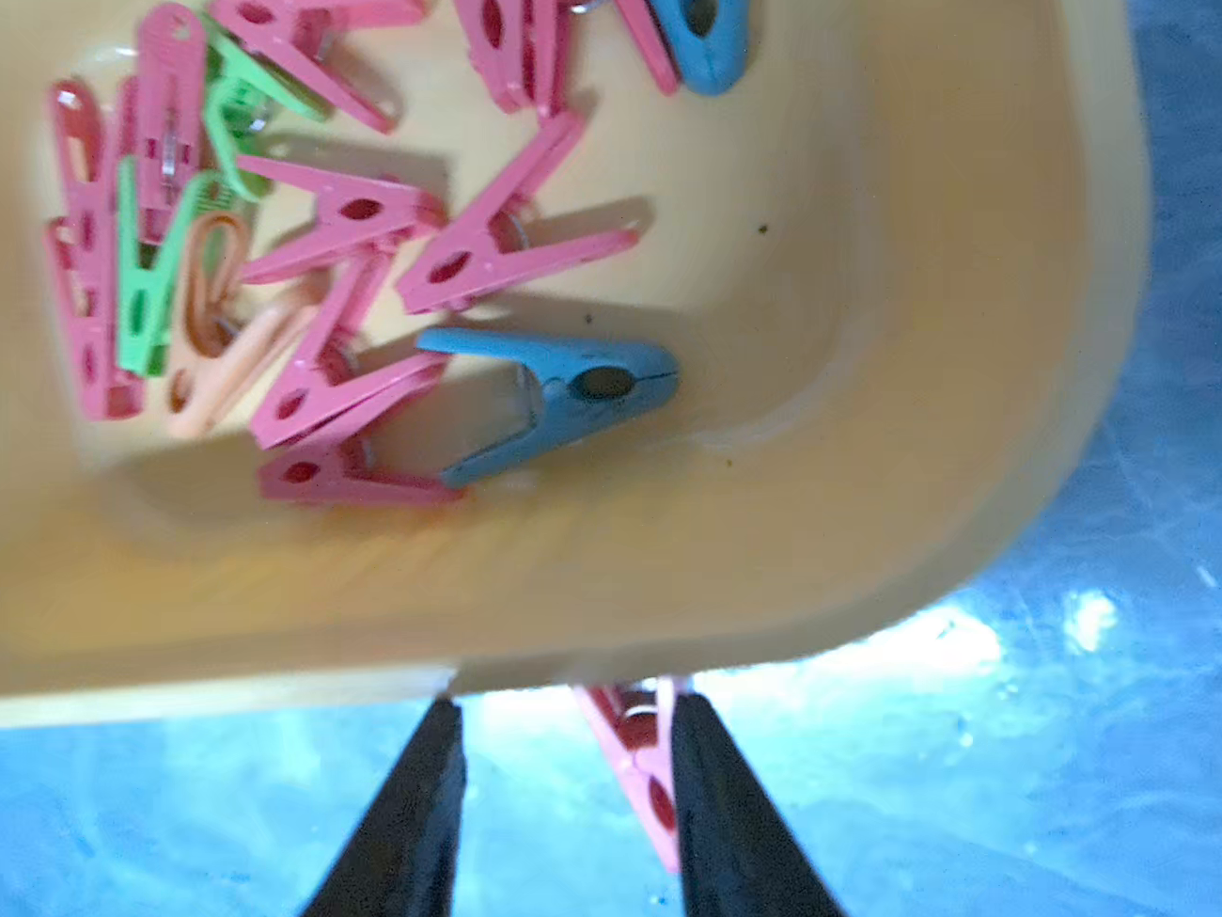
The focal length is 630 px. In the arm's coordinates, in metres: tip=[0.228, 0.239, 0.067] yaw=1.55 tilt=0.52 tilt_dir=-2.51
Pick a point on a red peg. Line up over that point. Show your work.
Red peg: at (637, 764)
Going straight down, the gripper lands at: (624, 592)
Gap right in the image: about 0.006 m
Gap up in the image: about -0.031 m
Image right, in the arm's axes = (cos(yaw), sin(yaw)) = (cos(1.55), sin(1.55)) = (0.021, 1.000)
Image up, in the arm's axes = (-sin(yaw), cos(yaw)) = (-1.000, 0.021)
Move = gap right * image right + gap up * image up = 0.006 * (0.021, 1.000) + (-0.031) * (-1.000, 0.021) = (0.031, 0.005) m
Target = tip + move = (0.228, 0.239) + (0.031, 0.005) = (0.259, 0.244) m
Length of the move = sqrt(0.031^2 + 0.005^2) = 0.031 m
Lined up before the move (within 0.02 m)? 0.031 >= 0.02, so no
